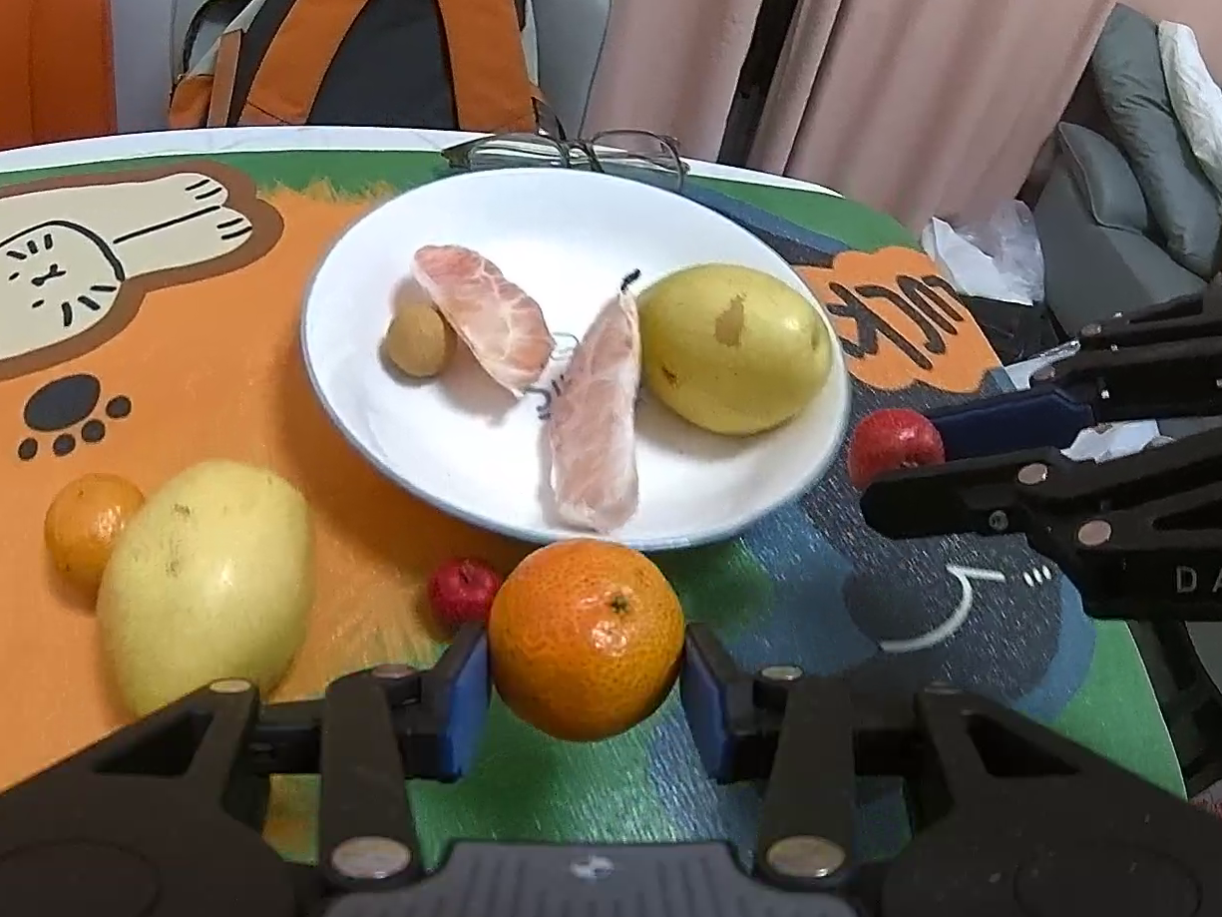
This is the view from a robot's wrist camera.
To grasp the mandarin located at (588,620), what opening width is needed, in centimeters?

3.8 cm

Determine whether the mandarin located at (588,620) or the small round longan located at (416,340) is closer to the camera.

the mandarin

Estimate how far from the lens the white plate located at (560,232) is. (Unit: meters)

0.329 m

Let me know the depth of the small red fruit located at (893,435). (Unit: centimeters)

17.9 cm

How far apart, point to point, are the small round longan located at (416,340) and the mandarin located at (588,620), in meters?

0.159 m

